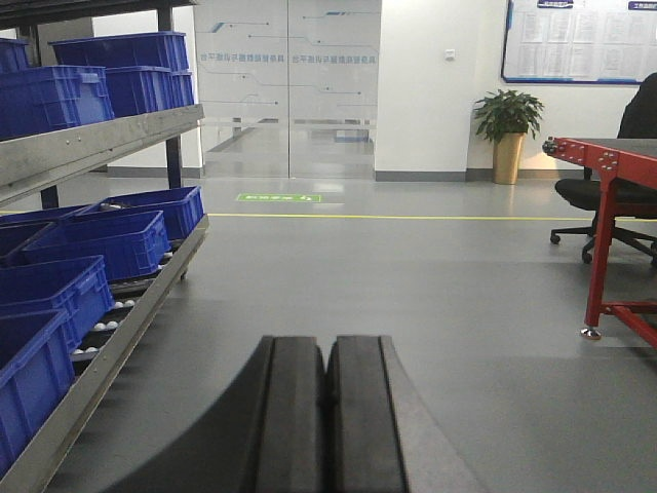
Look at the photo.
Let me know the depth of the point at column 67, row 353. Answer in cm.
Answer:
109.3 cm
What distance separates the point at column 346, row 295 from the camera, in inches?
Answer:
97.7 in
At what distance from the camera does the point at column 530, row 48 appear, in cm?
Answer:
514.0 cm
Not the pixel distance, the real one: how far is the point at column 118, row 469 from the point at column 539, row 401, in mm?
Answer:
1320 mm
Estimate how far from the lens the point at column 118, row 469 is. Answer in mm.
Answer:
1380 mm
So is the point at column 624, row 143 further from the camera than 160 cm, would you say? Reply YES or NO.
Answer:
YES
